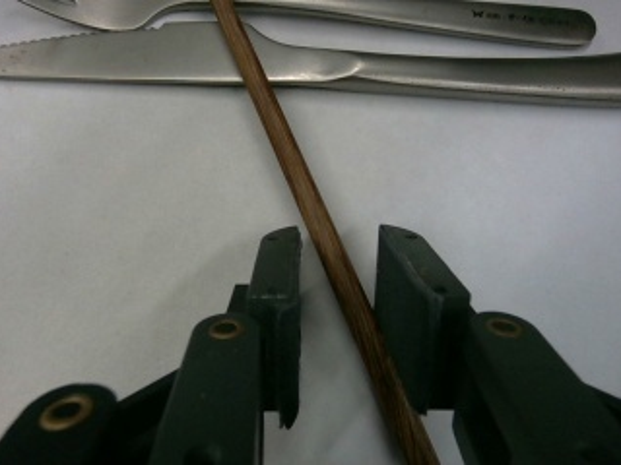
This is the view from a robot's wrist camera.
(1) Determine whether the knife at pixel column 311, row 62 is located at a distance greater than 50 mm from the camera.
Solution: Yes
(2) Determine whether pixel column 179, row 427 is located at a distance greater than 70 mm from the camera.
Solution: No
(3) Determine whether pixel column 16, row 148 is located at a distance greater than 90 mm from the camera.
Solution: Yes
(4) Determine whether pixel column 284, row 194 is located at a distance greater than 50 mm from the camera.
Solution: Yes
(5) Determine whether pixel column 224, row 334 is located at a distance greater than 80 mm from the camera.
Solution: No
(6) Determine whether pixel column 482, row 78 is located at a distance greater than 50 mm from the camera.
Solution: Yes
